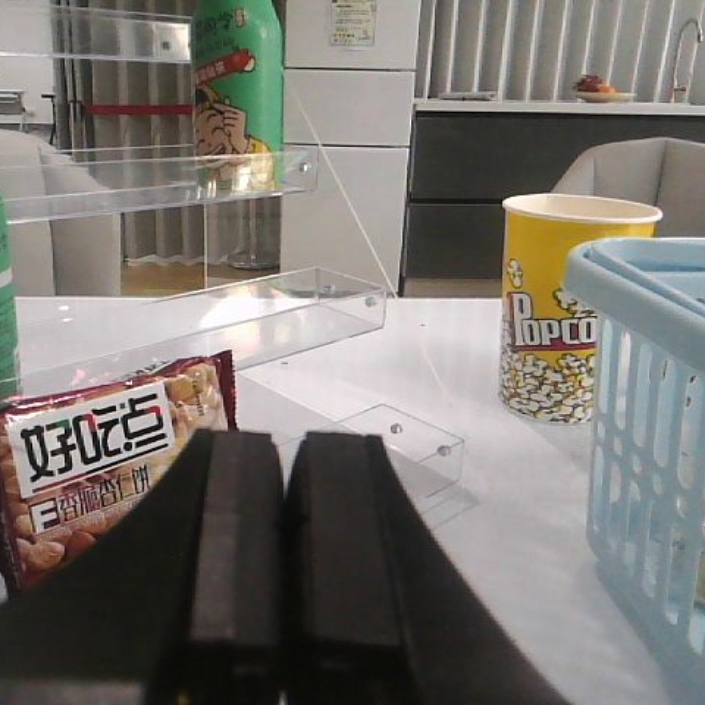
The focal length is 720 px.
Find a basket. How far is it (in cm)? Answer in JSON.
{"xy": [674, 454], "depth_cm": 32.6}
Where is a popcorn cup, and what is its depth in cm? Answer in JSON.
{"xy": [550, 331], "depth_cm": 58.2}
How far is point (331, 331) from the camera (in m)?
0.489
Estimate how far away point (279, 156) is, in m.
0.511
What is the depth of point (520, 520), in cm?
47.1
